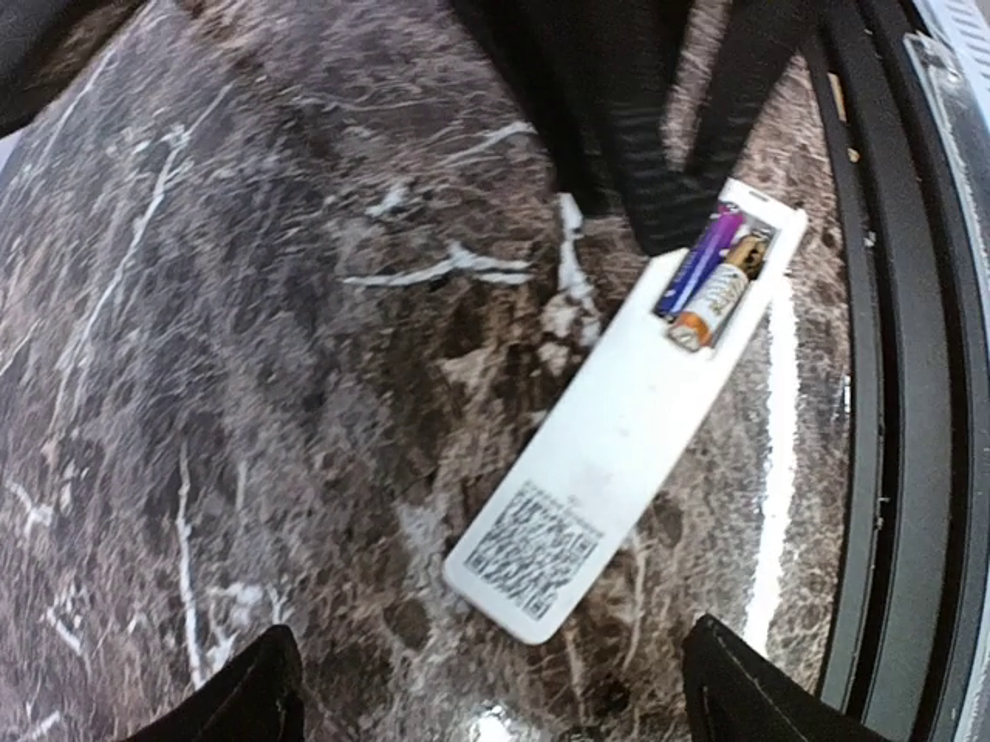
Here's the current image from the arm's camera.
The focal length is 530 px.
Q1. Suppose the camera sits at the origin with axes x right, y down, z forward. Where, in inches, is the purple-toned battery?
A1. 2.9, -1.7, 5.6

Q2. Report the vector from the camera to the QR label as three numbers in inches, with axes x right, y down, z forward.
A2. 0.6, 1.7, 5.2

